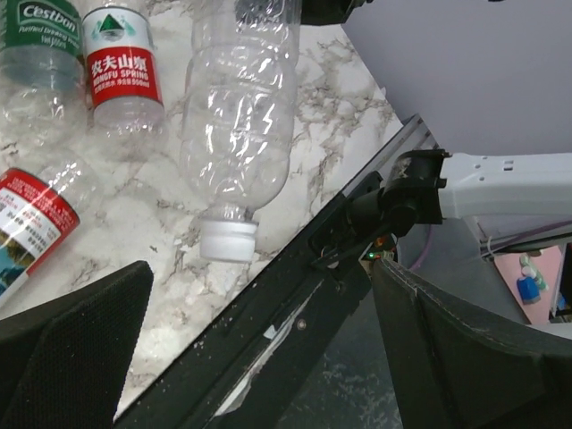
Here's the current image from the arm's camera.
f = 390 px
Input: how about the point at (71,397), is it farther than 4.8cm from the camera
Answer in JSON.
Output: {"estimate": true}
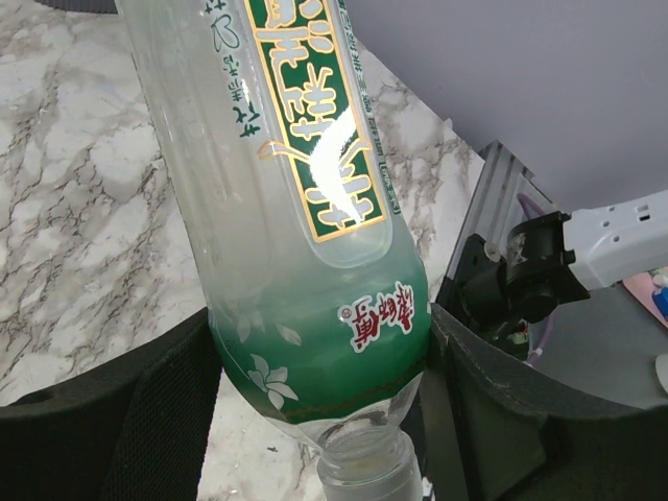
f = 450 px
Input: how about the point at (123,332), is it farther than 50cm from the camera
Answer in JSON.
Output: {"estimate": false}
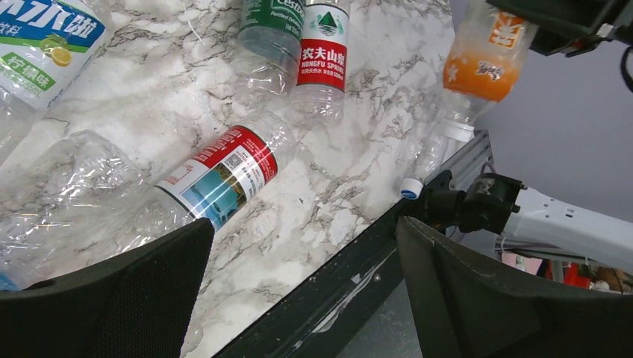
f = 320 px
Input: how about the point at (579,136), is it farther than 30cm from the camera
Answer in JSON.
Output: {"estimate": true}
